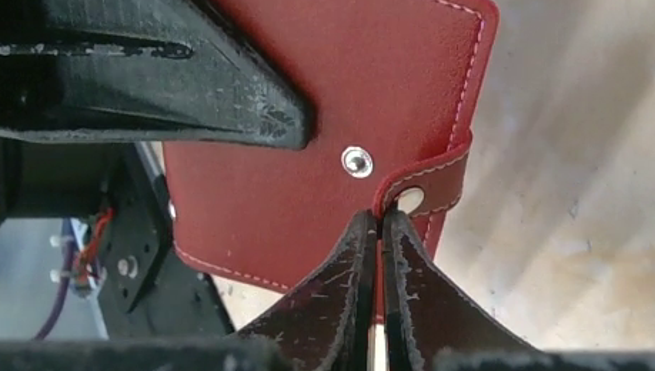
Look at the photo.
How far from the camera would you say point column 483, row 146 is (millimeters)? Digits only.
210

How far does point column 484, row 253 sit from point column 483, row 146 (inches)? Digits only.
1.4

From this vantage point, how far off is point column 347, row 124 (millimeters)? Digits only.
155

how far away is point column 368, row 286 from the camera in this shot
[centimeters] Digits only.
10.1

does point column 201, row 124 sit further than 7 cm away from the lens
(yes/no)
yes

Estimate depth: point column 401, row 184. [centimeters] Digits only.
14.2

